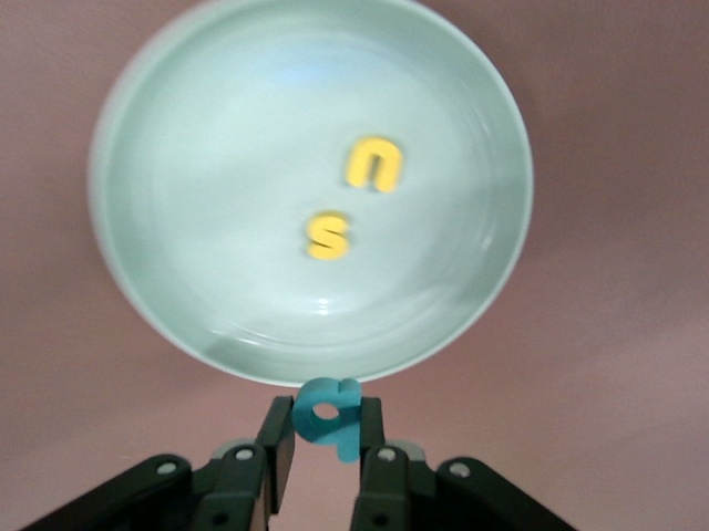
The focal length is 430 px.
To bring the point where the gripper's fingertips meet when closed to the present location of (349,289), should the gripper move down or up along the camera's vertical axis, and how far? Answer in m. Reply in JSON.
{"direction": "up", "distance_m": 0.047}

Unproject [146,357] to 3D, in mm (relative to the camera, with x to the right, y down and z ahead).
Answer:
(-126, 54, 255)

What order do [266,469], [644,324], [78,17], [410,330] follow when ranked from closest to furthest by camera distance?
1. [266,469]
2. [78,17]
3. [410,330]
4. [644,324]

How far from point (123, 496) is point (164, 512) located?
0.034ft

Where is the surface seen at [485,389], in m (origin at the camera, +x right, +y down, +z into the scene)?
(0.092, 0.088, 0.307)

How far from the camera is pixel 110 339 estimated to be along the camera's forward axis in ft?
0.804

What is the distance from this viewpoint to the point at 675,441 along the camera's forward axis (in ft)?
1.224

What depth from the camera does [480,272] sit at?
0.762ft

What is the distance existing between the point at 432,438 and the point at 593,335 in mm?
139

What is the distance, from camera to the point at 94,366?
0.254 meters

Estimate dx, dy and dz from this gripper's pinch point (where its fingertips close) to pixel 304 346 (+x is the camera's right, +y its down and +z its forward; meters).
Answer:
(-0.021, -0.013, 0.090)

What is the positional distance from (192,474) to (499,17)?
0.685 feet

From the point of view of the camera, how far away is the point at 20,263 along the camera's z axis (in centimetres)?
21.5

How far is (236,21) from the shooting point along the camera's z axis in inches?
6.34

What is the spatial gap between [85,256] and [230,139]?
0.326 ft

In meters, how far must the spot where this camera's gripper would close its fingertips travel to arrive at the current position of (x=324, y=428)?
0.019

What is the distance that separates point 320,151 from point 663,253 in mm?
221

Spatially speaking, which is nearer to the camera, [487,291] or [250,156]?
[250,156]

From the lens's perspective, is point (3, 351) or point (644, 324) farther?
point (644, 324)

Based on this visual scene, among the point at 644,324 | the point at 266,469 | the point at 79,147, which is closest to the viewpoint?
the point at 266,469

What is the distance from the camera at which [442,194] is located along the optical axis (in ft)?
0.721

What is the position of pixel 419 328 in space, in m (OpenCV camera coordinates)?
(0.036, 0.036, 0.251)

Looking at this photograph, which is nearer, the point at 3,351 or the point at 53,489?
the point at 3,351

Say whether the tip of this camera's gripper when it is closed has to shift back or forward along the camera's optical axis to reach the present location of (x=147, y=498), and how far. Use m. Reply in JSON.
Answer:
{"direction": "back", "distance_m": 0.065}

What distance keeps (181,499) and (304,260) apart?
5.54 inches

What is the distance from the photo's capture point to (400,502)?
0.302 ft

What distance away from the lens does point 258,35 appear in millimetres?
170
